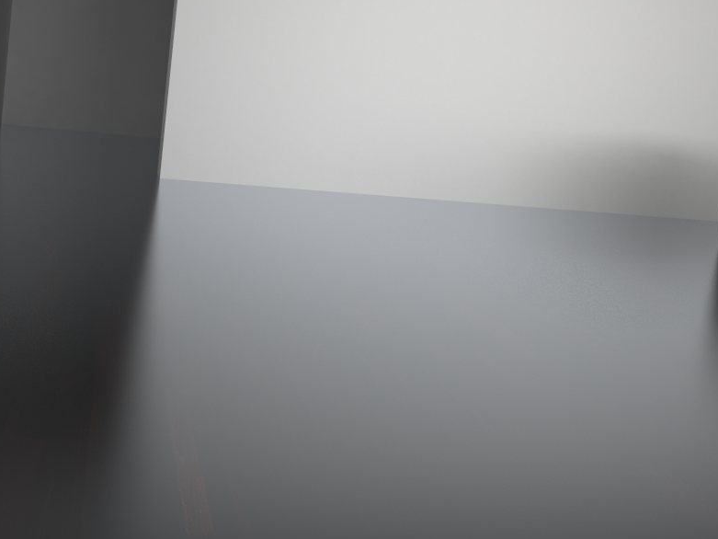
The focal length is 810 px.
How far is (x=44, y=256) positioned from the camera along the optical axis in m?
2.50

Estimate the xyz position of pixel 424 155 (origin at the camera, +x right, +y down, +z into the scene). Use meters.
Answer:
(0.44, -0.76, 5.37)

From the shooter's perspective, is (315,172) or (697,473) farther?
(315,172)

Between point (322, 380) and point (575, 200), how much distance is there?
4.45 metres

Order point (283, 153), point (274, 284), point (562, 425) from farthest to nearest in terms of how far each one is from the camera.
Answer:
point (283, 153) > point (274, 284) > point (562, 425)

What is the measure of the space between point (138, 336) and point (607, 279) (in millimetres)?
1990

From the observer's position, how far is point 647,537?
1.21 meters

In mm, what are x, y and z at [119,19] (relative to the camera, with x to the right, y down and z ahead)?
(-2544, -2632, 8299)

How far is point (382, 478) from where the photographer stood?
1.29 metres

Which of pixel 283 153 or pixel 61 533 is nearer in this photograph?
pixel 61 533

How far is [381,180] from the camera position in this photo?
532 cm

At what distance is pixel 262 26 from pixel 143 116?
13.5 feet

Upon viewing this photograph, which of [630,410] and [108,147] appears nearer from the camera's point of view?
[630,410]

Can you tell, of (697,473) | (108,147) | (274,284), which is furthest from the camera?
(108,147)

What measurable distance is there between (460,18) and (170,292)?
3.66 m

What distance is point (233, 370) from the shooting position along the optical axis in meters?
1.69

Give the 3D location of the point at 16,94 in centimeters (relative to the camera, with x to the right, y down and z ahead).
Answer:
(-355, -180, 819)

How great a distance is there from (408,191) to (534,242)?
157 centimetres

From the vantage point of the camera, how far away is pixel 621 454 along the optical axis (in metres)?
1.49

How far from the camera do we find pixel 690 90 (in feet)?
19.2

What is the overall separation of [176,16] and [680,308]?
3.35m

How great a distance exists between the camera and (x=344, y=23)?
16.5 feet

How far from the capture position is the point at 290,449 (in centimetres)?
135
